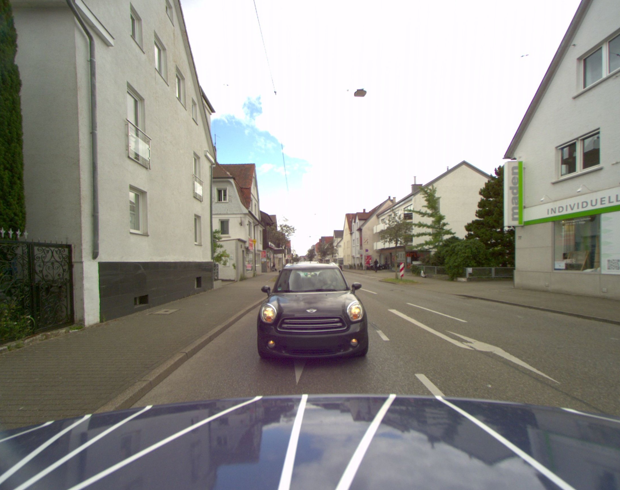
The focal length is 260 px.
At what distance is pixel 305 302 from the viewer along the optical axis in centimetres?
439

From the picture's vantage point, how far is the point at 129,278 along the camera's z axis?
723 cm

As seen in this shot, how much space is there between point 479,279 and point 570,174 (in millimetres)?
7241

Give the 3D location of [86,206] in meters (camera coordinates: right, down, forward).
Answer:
(-5.10, -0.86, 5.93)

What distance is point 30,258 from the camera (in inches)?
202

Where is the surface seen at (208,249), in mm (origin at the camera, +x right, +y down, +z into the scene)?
(-5401, 289, 13693)

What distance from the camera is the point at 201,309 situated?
886 cm

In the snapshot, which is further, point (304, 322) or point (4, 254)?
point (4, 254)

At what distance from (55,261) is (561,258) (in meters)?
17.3

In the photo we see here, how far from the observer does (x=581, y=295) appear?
1006cm

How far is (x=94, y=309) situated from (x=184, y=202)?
19.9ft

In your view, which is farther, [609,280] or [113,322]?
[609,280]

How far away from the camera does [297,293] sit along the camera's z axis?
5.74 meters

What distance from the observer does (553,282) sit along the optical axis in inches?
438

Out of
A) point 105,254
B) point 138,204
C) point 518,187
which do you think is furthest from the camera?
point 518,187

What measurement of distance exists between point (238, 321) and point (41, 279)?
4.39 metres

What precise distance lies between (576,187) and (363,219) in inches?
1479

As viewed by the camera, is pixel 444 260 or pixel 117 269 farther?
pixel 444 260

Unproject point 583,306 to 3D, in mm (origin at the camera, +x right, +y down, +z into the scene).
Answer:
(9066, 2064, 8660)

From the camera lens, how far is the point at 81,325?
5555 mm

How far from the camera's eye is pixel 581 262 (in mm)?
10884

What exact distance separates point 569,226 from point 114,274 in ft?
53.0

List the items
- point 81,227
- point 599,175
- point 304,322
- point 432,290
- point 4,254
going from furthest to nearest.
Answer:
point 432,290 > point 599,175 > point 81,227 > point 4,254 > point 304,322
